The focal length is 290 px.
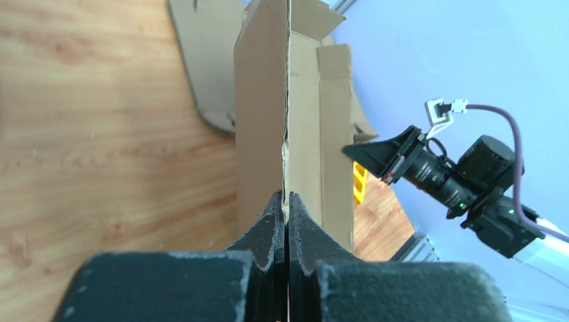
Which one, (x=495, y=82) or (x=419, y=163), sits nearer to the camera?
(x=419, y=163)

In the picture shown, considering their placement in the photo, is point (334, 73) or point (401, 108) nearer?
point (334, 73)

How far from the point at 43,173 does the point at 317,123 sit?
1.188 feet

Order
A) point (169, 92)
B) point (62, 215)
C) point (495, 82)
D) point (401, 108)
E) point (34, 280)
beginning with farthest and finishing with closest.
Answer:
point (401, 108)
point (495, 82)
point (169, 92)
point (62, 215)
point (34, 280)

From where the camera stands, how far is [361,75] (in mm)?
898

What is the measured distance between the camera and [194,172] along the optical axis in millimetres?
457

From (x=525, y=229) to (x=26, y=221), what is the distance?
614 millimetres

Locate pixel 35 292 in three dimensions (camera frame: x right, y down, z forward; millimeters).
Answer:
(-255, 129, 288)

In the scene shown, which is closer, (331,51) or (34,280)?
(34,280)

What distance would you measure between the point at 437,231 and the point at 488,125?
1.075 feet

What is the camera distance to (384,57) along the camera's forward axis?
2.751 ft

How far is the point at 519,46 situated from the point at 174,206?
76.9 cm

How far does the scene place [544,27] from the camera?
596 millimetres

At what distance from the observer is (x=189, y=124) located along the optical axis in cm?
48.9

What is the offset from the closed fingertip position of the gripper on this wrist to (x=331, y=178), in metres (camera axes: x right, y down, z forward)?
(0.068, 0.007, 0.318)

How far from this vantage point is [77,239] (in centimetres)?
32.7

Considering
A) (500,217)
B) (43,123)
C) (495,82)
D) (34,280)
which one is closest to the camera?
(34,280)

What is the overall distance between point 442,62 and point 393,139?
16.41 inches

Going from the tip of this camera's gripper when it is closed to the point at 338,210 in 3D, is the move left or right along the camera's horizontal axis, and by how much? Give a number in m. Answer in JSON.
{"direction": "right", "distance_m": 0.078}

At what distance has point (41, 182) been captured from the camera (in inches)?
12.91

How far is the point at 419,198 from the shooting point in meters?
0.84

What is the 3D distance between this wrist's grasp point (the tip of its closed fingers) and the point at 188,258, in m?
0.12

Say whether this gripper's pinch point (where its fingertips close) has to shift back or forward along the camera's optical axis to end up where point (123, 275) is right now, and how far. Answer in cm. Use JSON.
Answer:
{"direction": "back", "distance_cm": 11.8}

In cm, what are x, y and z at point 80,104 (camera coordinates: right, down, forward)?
(-28.4, -8.0, 39.0)

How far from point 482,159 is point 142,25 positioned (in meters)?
0.59

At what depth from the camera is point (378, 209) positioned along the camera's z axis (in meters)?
0.75

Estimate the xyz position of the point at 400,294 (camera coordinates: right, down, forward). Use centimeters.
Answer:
(1.2, 1.4, 3.1)
